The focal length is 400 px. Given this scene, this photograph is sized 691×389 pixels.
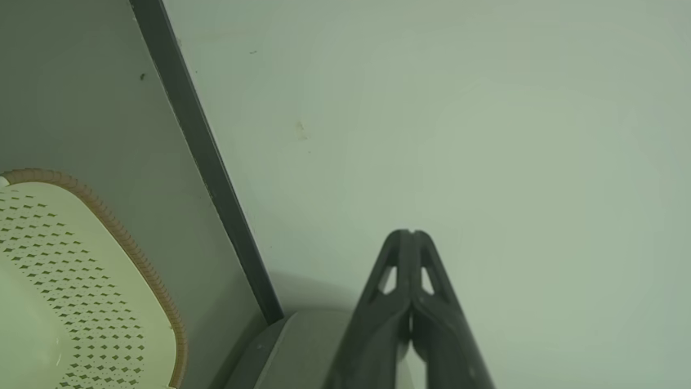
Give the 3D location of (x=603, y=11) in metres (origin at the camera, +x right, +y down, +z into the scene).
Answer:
(0.288, -0.207, 0.417)

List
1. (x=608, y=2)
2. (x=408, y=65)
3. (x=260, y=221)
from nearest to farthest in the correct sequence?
(x=608, y=2) < (x=408, y=65) < (x=260, y=221)

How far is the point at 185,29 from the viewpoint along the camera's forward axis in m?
0.620

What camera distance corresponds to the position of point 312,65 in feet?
1.864

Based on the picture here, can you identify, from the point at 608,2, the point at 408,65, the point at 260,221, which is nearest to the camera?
the point at 608,2

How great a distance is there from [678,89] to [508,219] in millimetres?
263

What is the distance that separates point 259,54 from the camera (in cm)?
59.5

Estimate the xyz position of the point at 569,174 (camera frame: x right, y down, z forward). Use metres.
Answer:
(0.305, -0.029, 0.503)

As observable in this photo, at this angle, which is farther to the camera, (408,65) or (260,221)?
(260,221)

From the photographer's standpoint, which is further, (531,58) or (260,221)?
(260,221)

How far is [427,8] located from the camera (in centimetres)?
48.3

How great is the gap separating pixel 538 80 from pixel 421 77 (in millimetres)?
147

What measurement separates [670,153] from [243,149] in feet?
1.976

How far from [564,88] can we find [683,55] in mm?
131

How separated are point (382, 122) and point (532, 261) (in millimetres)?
309

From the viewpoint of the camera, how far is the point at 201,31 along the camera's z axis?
2.019 feet

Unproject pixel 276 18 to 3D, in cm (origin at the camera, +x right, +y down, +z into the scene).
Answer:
(-9.0, -23.6, 56.8)

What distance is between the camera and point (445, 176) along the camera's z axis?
56.2 centimetres

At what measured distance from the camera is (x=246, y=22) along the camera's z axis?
58.9cm

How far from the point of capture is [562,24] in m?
0.437

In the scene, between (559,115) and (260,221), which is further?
(260,221)

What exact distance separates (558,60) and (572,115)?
0.072 metres

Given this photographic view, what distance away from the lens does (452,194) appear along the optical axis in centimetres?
57.0
